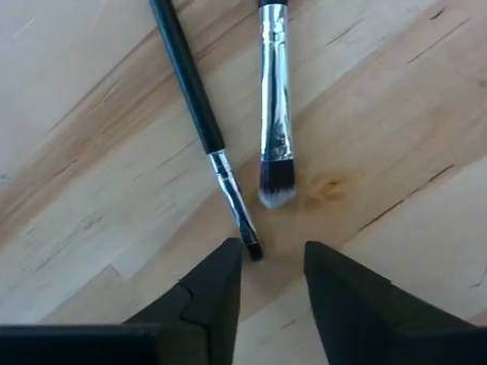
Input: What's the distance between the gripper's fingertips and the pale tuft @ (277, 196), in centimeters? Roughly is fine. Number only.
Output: 2
